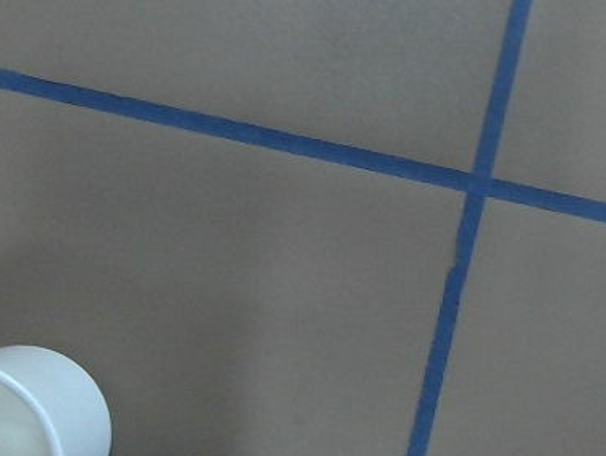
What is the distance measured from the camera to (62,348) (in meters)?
0.373

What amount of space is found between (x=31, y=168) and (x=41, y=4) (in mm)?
82

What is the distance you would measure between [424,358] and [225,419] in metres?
0.105

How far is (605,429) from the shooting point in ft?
1.223

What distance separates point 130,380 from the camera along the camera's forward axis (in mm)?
373

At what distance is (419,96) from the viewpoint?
14.88 inches

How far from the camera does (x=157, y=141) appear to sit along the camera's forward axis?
0.377 metres

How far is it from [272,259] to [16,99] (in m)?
0.149

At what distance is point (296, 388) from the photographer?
1.224 ft

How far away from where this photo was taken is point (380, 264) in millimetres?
375

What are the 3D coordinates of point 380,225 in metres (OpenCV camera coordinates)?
(0.039, -0.001, 0.376)

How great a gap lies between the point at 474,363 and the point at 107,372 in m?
0.185

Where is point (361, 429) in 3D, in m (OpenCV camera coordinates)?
(0.029, 0.102, 0.372)

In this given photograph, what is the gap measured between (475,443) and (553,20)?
8.60 inches

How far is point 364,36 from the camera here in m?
0.379

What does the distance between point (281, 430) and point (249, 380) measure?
3.0cm

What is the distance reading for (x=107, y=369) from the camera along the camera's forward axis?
1.224 ft

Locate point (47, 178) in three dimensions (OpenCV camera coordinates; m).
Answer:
(-0.127, -0.024, 0.376)
